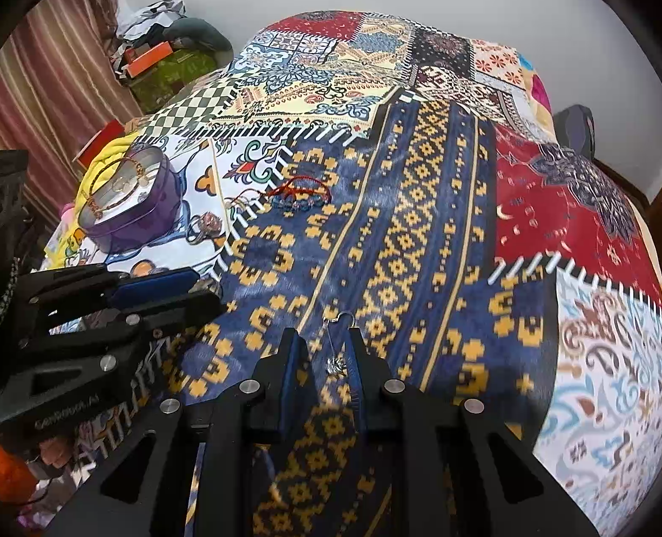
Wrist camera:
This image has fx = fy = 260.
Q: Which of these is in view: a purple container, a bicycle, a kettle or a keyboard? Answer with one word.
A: Container
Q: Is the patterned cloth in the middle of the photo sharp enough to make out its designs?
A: Yes, the cloth is in clear focus and its designs are easy to make out.
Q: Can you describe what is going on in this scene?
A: Black gripper jaws reach over a surface covered with a colourful patchwork-patterned cloth, closing in on a small piece of silvery jewellery. Other pieces of jewellery lie nearby, next to a purple container with beaded strands in it. A striped curtain and a pile of assorted items are in the background.
Q: Pixel column 450, row 155 or pixel column 387, row 480, which one's closer?
A: pixel column 387, row 480
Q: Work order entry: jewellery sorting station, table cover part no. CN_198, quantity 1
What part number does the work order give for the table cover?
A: The work order gives the table cover's part number as CN_198.
Q: please estimate depth for the point at column 334, row 360
Report lengths in mm. Number only.
A: 118
